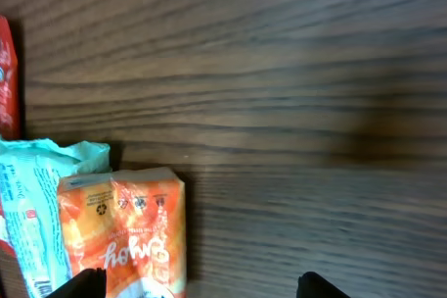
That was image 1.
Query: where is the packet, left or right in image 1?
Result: left
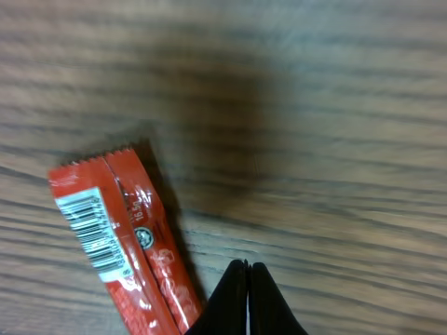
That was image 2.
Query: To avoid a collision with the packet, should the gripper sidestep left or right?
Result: right
